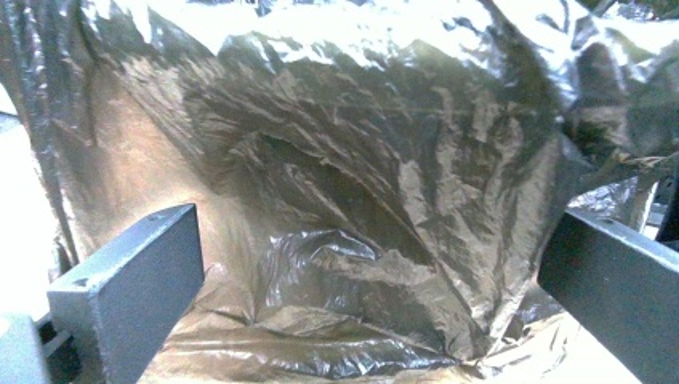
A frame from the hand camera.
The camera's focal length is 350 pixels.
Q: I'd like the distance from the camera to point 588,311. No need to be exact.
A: 3 inches.
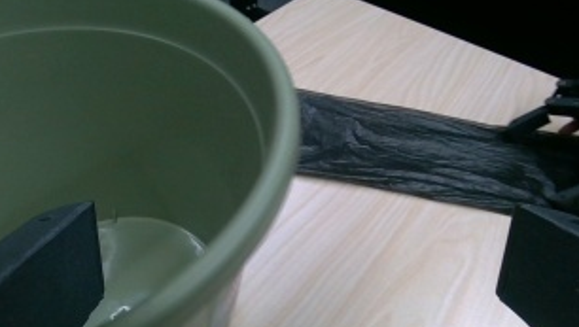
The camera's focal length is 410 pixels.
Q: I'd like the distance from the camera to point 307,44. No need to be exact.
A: 22 inches.
